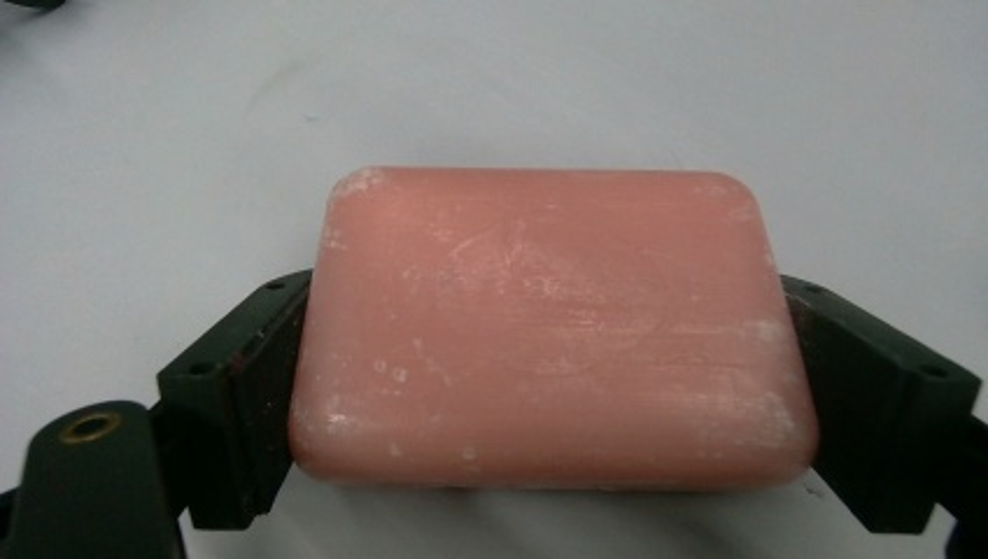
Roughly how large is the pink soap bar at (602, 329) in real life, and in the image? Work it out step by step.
Physical size ~ 6.9 cm
Opposite edges: (305, 324), (792, 333)
Apparent size = sqrt((792 - 305)**2 + (333 - 324)**2) = 487 px
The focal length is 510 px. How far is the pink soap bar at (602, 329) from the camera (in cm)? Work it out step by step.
Distance = focal length * physical size / apparent size = 510 * 6.9 / 487 = 7.2 cm
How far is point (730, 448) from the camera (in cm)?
6.4
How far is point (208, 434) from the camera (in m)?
0.062
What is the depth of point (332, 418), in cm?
6.5
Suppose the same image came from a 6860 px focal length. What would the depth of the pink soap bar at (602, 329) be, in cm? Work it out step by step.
Distance = focal length * physical size / apparent size = 6860 * 6.9 / 487 = 97.2 cm
